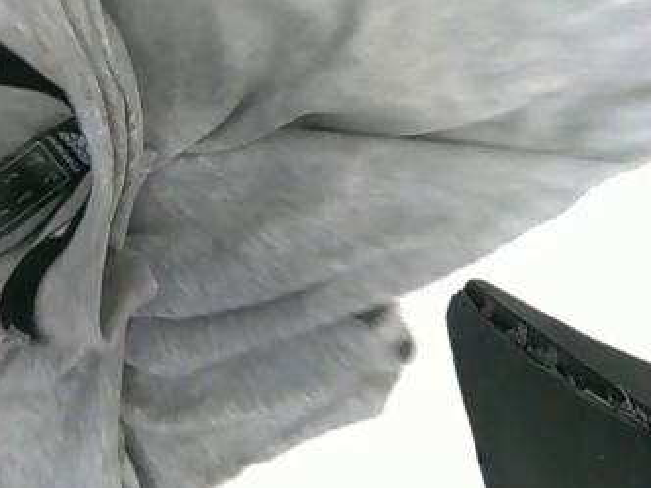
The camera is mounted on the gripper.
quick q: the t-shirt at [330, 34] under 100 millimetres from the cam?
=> no
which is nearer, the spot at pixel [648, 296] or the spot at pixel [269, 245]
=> the spot at pixel [269, 245]
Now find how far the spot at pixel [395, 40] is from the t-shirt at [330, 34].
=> ~17 millimetres
